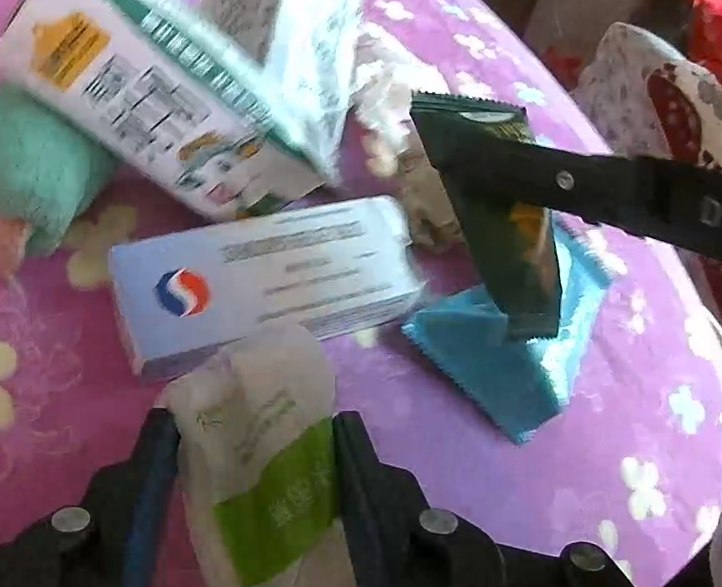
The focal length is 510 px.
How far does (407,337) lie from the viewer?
21.0 centimetres

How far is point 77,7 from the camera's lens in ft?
0.354

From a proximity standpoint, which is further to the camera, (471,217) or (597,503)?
(597,503)

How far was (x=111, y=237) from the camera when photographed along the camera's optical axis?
0.584ft

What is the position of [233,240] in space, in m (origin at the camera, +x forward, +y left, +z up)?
(0.176, 0.045, 0.019)

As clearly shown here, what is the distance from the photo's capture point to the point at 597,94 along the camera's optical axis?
3.268 ft

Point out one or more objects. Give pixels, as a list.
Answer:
- light blue plastic pouch [518,352]

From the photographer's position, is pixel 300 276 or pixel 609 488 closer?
pixel 300 276

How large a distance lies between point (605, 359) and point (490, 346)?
107mm

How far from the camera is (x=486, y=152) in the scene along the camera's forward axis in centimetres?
13.8

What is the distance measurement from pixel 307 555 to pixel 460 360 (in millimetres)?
119

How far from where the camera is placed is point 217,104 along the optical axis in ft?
0.477

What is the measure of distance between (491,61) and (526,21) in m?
1.318

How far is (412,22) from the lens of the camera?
0.420m

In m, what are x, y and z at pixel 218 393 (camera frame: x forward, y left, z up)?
(0.117, 0.034, -0.024)

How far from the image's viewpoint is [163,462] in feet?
0.309

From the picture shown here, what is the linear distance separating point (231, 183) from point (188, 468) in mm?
100

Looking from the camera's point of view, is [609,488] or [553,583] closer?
[553,583]
